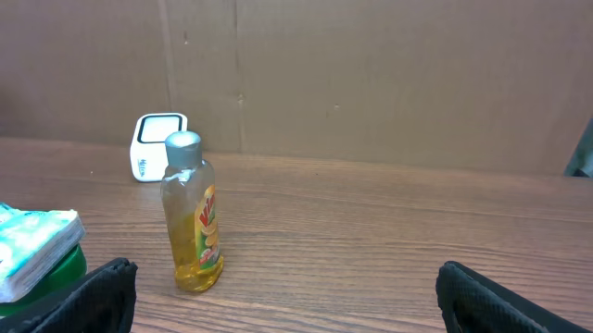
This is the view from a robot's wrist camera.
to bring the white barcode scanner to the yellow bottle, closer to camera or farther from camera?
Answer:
Closer.
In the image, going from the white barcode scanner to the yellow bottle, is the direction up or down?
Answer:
Down.
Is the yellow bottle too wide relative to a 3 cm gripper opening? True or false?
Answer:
True.
